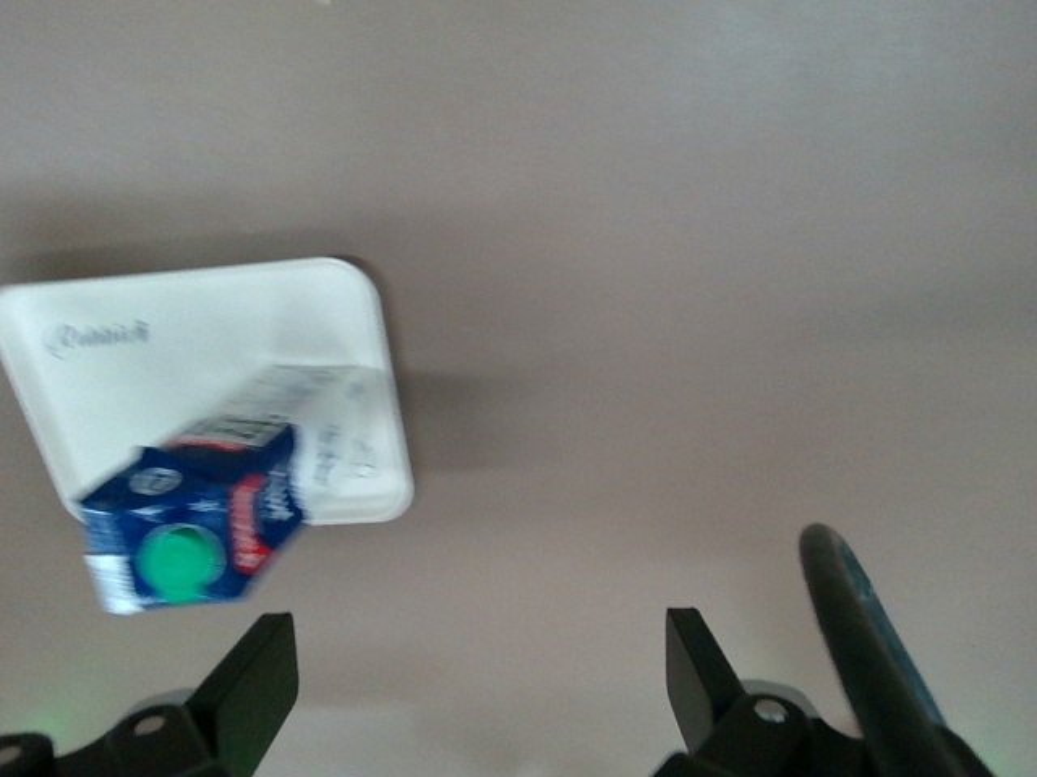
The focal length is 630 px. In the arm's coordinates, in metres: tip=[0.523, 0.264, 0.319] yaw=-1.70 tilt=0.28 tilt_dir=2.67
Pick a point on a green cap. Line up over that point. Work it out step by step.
Green cap: at (179, 562)
Spot straight below the gripper: (544, 310)
Gap right in the image: about -0.164 m
Gap up in the image: about -0.070 m
Image right, in the arm's axes = (cos(yaw), sin(yaw)) = (cos(-1.70), sin(-1.70)) = (-0.129, -0.992)
Image up, in the arm's axes = (-sin(yaw), cos(yaw)) = (0.992, -0.129)
Move = gap right * image right + gap up * image up = -0.164 * (-0.129, -0.992) + (-0.070) * (0.992, -0.129) = (-0.048, 0.172) m
Target = tip + move = (0.523, 0.264) + (-0.048, 0.172) = (0.475, 0.436) m
Length of the move = sqrt((-0.048)^2 + 0.172^2) = 0.179 m
Lined up before the move (within 0.02 m)? 0.179 >= 0.02, so no
